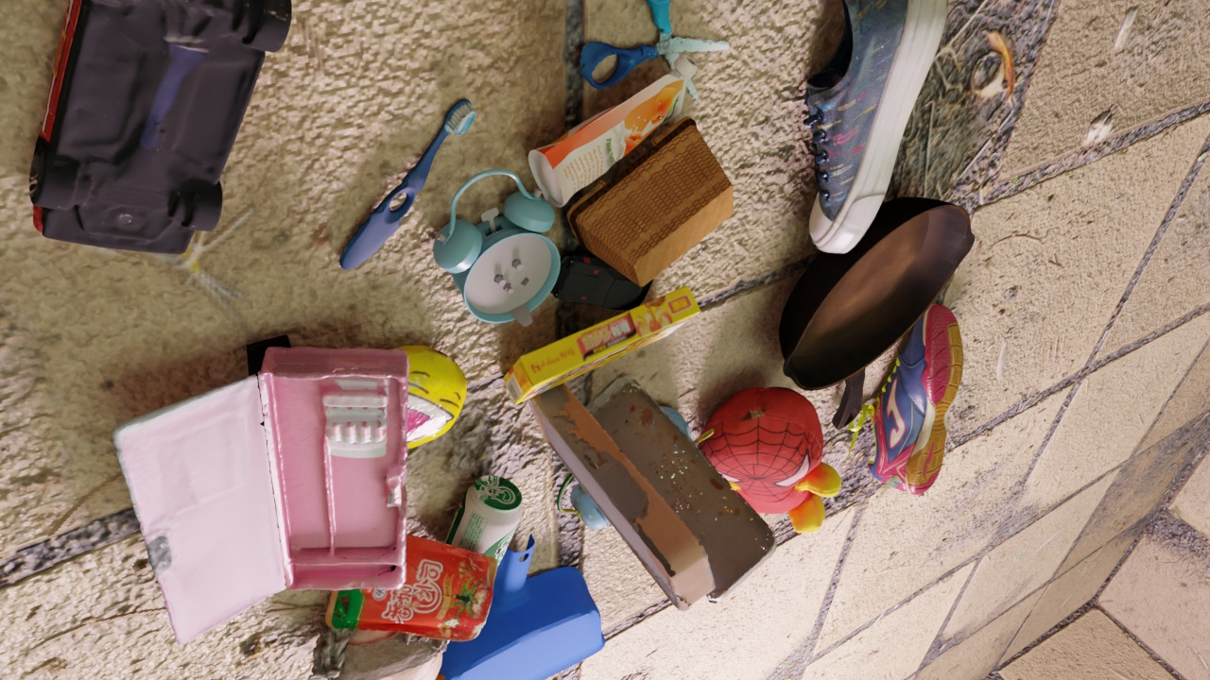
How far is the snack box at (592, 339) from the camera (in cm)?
68.7
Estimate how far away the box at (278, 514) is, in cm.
59.2
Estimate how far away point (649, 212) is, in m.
0.59
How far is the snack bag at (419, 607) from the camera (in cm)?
71.3
